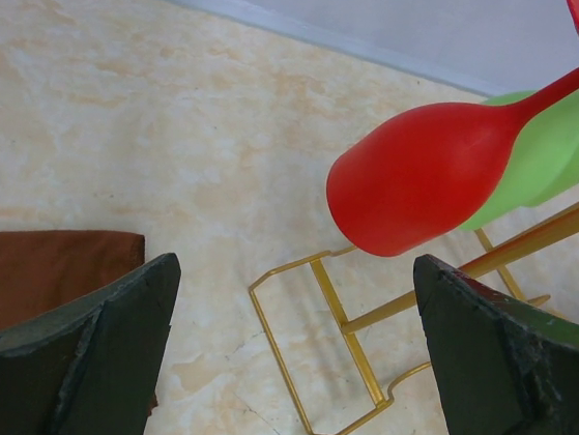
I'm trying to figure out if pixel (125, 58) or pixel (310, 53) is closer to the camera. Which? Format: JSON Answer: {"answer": "pixel (125, 58)"}
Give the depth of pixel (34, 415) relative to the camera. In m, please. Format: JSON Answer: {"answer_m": 0.070}
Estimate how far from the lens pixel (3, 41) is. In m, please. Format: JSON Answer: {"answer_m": 0.426}
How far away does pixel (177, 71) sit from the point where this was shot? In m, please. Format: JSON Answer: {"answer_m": 0.490}
